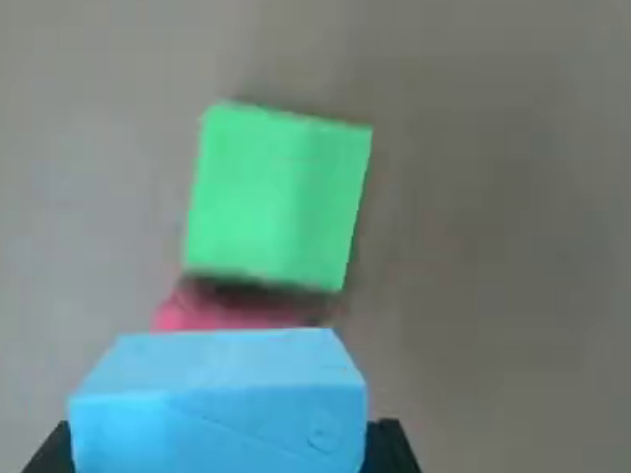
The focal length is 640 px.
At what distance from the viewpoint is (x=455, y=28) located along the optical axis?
11.50 inches

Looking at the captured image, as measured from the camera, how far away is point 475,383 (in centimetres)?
31.2

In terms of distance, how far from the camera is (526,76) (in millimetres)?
298

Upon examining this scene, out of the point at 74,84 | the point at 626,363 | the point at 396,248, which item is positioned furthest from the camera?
the point at 626,363

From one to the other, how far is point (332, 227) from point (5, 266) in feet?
0.503

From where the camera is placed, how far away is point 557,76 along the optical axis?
0.984 ft

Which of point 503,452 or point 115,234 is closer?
point 115,234

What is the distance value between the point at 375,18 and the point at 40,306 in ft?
0.657

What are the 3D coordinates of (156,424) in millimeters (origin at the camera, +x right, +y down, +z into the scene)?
(-29, 34, 113)

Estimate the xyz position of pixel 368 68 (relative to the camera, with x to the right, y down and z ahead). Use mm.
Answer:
(24, -76, 289)

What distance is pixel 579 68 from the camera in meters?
0.301

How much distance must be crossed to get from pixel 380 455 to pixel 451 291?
18.9 cm

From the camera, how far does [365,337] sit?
30.3cm

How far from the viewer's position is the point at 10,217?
27.7cm

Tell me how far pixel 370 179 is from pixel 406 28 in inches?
2.74

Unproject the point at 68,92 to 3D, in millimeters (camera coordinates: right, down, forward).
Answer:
(-110, -64, 274)

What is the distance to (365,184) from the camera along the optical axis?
0.968 feet

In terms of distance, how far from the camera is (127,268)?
28.6 centimetres

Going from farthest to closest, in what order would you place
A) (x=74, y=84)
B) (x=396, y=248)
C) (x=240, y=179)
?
(x=396, y=248)
(x=74, y=84)
(x=240, y=179)

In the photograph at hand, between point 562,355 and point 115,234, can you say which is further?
point 562,355

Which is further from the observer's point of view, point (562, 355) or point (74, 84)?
point (562, 355)

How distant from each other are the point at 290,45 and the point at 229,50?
0.027m

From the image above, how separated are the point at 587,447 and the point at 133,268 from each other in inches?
9.40
